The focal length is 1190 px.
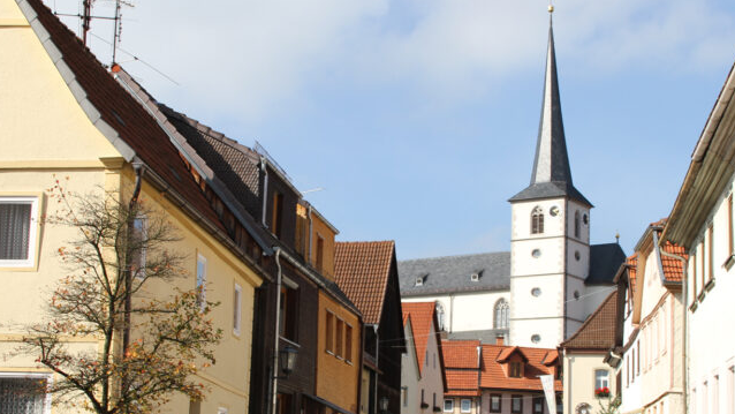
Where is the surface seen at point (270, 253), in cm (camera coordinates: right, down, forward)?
(-209, 99, 2564)

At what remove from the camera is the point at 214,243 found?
20511 mm

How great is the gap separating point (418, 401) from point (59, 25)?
4366 centimetres

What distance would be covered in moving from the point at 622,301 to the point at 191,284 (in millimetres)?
31763

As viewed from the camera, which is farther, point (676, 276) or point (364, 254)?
point (364, 254)

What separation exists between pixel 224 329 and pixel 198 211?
286 centimetres

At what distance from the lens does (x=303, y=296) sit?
2854 centimetres

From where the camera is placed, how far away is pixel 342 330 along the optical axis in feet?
114

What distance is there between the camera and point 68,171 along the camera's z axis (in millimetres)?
16582

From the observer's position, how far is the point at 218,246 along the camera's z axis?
20.7 m

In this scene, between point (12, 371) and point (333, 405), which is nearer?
point (12, 371)

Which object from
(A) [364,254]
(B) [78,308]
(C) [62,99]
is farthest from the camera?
(A) [364,254]

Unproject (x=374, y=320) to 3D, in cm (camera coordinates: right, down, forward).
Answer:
(26, 384, 4034)

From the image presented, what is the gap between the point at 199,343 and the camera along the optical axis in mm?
14716

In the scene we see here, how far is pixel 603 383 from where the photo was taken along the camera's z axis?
6454 cm

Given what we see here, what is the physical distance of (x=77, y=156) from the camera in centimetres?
1664

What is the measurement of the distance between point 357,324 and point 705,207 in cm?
1654

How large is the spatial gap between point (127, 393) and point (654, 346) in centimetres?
2245

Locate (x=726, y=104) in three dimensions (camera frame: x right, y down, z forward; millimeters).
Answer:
(5390, -1542, 17628)

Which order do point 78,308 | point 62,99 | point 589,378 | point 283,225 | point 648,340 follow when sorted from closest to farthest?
point 78,308
point 62,99
point 283,225
point 648,340
point 589,378

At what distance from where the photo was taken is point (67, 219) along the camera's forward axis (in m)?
16.0

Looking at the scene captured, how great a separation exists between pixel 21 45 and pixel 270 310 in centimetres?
1023
